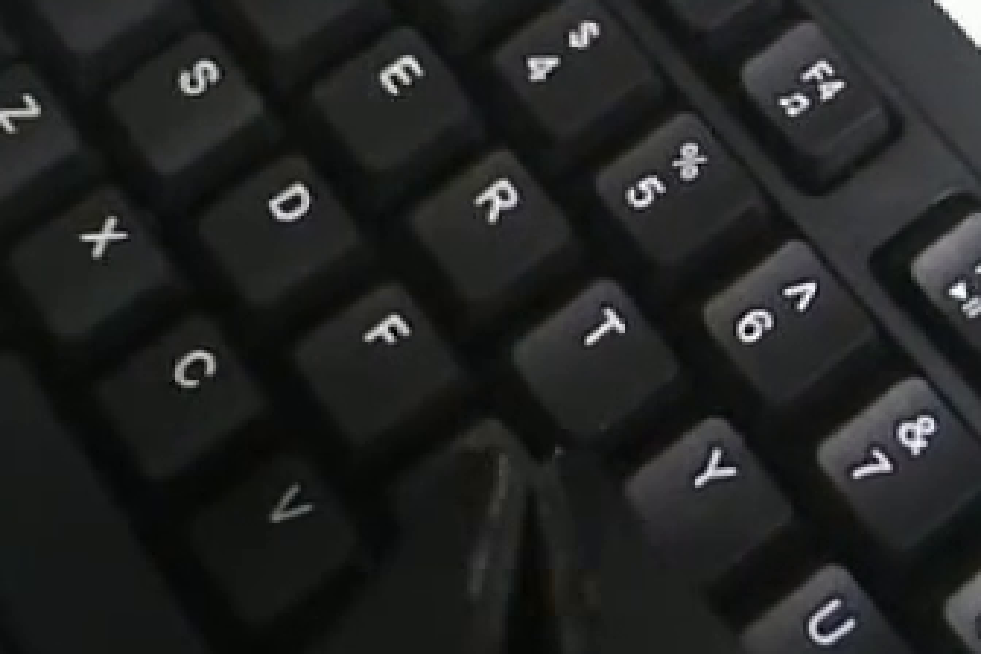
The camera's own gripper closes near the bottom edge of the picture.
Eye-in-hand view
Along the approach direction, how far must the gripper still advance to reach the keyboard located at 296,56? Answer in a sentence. Looking down the gripper's axis, the fingertips are behind the keyboard located at 296,56 by 63 millimetres.
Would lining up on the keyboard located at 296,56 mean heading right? No
